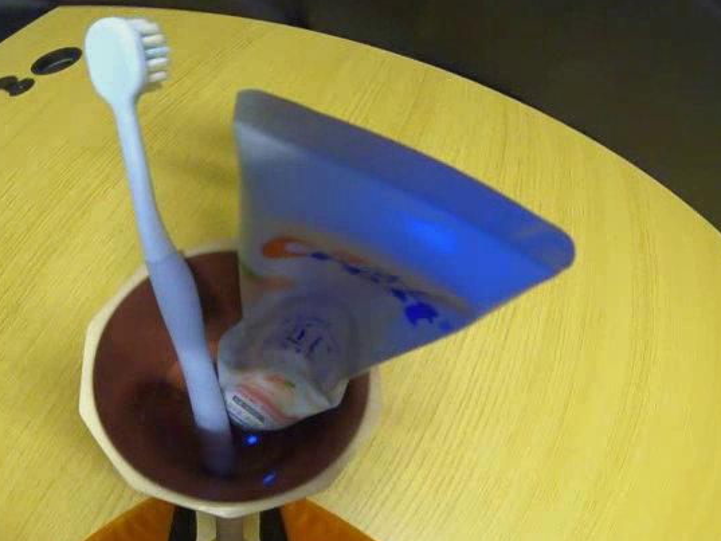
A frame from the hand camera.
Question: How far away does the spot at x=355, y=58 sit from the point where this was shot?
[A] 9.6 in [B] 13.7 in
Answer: B

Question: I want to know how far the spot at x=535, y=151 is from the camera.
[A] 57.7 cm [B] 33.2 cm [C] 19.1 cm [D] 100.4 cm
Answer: B

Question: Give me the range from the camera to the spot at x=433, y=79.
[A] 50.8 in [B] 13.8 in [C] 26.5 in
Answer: B

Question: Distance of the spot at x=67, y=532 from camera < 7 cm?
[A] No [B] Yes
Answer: A

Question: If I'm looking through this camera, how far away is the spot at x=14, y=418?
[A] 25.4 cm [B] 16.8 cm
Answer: B

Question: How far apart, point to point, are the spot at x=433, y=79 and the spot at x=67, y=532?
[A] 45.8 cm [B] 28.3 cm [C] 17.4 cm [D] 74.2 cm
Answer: A

